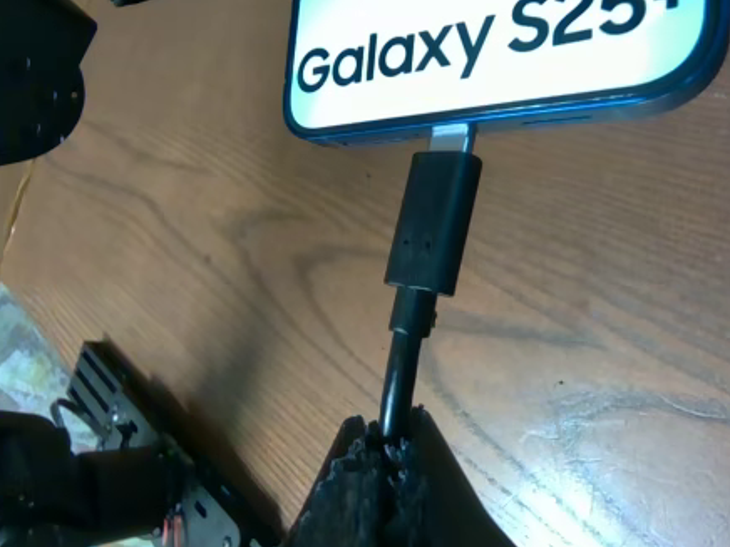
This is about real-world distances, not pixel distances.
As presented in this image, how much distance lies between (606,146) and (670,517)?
173mm

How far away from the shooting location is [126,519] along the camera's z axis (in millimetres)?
352

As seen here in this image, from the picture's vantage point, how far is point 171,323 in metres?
0.474

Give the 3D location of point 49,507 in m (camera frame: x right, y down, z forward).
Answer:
(-0.178, 0.132, 0.310)

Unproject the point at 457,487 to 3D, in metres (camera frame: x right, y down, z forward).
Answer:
(0.012, 0.028, 0.071)

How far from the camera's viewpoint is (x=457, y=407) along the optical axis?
295 mm

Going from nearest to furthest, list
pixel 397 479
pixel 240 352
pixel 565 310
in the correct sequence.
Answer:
1. pixel 397 479
2. pixel 565 310
3. pixel 240 352

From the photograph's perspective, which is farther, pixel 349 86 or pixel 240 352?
pixel 240 352

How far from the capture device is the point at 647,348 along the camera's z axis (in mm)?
243

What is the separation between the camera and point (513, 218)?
0.970ft

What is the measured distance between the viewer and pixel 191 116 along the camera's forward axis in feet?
1.700

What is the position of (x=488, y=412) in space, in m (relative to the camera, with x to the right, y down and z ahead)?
(0.064, 0.072, 0.284)

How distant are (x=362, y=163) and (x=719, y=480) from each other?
0.868 feet

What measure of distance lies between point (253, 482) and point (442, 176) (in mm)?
343

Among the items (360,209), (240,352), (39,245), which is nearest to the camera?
(360,209)

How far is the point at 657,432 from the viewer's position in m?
0.235

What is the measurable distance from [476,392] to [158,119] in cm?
44.0

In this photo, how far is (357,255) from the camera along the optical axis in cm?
35.9

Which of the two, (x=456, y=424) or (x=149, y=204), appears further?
(x=149, y=204)

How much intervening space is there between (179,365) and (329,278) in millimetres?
171

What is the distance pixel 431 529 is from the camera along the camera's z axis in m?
0.061

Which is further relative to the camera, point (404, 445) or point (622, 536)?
point (622, 536)

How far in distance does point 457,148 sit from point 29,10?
163 millimetres
